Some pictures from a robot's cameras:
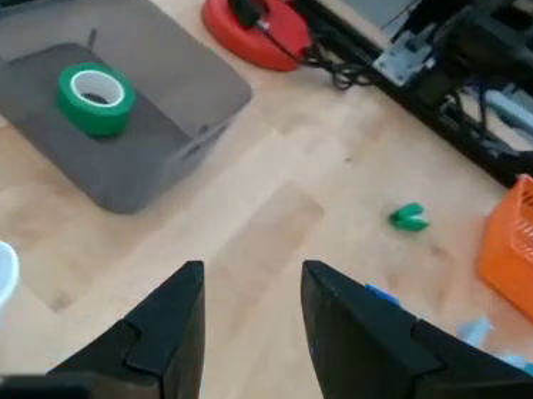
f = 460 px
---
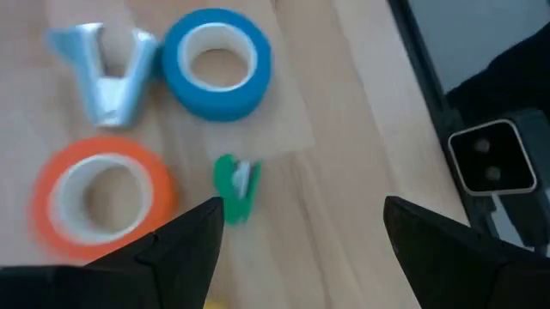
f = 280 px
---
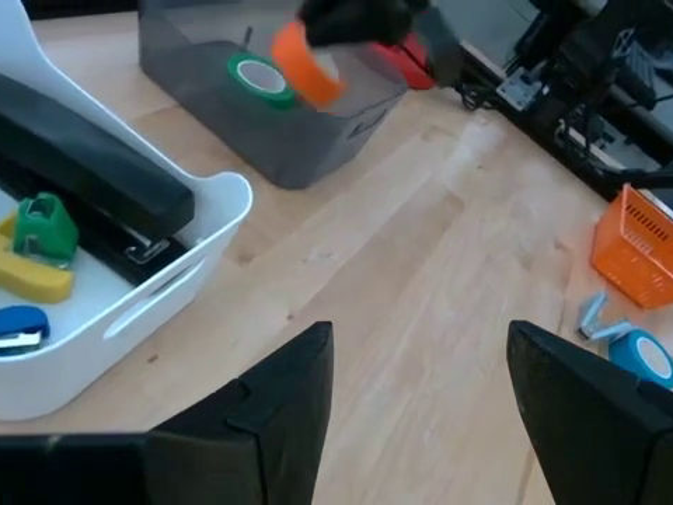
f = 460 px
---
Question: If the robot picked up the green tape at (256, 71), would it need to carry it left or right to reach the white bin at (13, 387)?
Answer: left

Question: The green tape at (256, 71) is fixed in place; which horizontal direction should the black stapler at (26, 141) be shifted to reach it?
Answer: right

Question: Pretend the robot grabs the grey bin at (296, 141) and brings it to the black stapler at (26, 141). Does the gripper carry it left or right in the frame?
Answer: left

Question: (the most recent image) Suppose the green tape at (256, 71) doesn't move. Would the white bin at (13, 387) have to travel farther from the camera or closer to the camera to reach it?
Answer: farther

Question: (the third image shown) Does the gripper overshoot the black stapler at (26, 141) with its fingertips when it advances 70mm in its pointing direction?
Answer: no

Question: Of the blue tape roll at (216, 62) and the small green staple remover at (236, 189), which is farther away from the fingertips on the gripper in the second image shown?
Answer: blue tape roll

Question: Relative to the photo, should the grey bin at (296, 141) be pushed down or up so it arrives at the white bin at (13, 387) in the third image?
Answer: down

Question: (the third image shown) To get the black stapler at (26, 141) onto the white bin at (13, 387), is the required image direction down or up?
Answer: down

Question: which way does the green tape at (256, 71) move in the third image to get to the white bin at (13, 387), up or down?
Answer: down

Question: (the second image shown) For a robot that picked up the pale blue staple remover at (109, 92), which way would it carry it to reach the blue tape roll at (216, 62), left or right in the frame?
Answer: right

